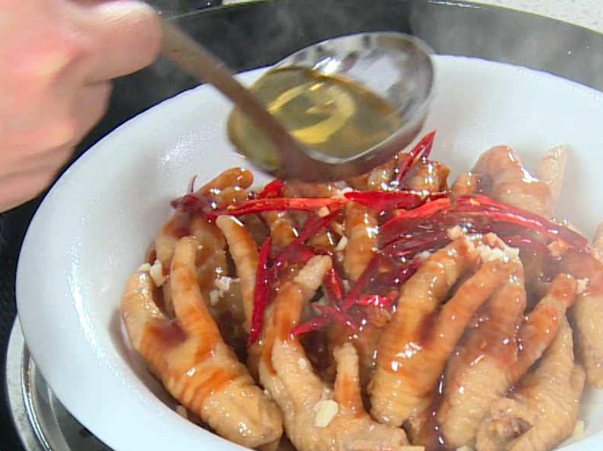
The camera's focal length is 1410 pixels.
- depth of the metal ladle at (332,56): 0.550 m
